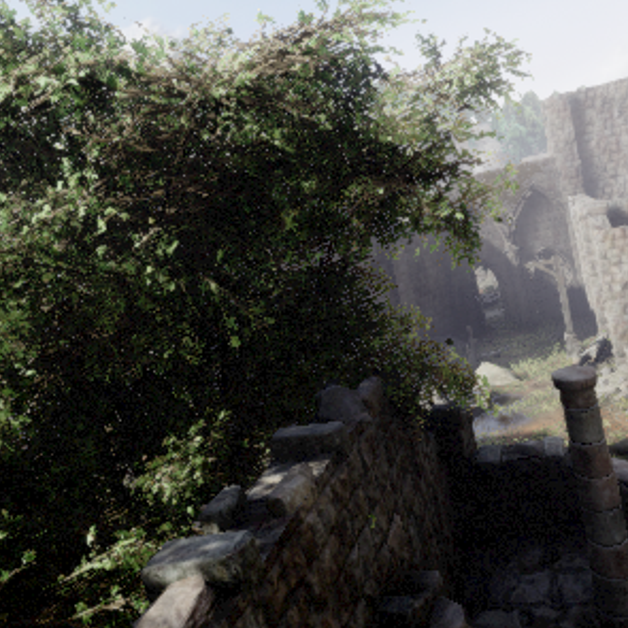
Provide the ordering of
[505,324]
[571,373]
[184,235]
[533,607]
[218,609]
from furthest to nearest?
1. [505,324]
2. [533,607]
3. [571,373]
4. [184,235]
5. [218,609]

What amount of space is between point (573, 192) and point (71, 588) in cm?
3928

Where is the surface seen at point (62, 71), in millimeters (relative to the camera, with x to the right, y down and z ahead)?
(-2054, -1999, 5441)

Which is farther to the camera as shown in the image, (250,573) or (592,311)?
(592,311)

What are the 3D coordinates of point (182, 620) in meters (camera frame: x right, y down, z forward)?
(-0.87, 2.00, 4.65)

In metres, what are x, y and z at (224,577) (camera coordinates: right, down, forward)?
(-0.64, 1.87, 5.03)

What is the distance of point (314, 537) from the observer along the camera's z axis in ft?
21.2

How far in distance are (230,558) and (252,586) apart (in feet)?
1.09

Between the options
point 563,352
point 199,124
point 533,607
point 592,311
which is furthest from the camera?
point 592,311

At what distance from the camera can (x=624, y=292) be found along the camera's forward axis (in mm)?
26580

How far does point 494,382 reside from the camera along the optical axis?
29.7 m

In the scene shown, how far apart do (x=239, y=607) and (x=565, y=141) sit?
40.0m

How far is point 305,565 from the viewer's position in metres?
6.16

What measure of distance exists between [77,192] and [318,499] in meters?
3.73

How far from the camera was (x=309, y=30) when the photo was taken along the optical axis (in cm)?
589

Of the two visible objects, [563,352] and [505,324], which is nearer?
[563,352]

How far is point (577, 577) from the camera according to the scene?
38.6 feet

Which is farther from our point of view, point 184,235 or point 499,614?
point 499,614

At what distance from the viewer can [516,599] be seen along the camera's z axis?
11.6 m

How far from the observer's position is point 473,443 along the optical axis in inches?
537

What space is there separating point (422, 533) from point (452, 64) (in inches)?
289

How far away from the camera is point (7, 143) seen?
8381 millimetres

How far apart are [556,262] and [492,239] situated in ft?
39.5
